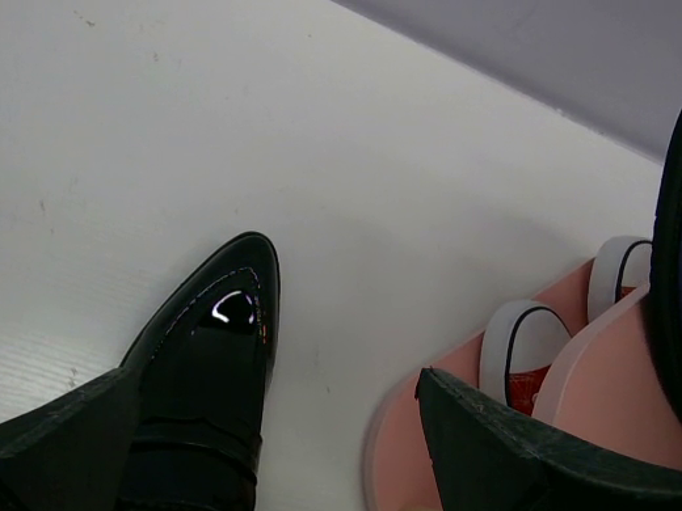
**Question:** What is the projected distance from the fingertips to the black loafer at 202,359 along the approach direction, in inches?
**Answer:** around 3.8 inches

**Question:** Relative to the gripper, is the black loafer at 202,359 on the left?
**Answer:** yes

